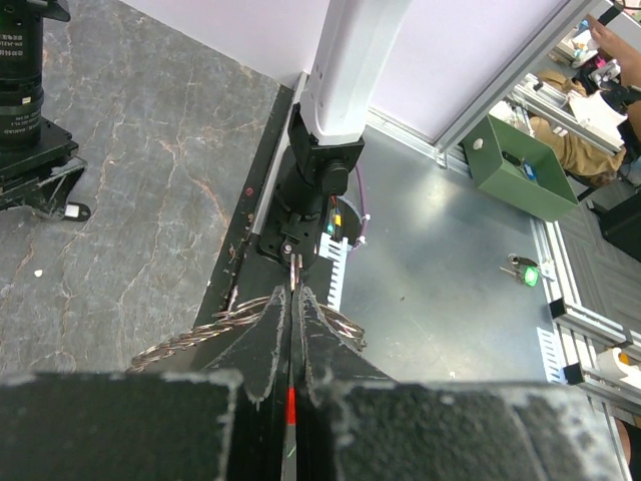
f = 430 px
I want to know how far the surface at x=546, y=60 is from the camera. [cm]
approximately 150.6 cm
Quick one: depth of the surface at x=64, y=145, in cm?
approximately 34.0 cm
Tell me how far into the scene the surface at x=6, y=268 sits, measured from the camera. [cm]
approximately 37.2 cm
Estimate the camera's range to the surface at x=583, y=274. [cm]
approximately 248.1 cm
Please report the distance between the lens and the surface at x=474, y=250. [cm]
approximately 71.8 cm
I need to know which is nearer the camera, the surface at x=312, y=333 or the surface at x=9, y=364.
the surface at x=312, y=333
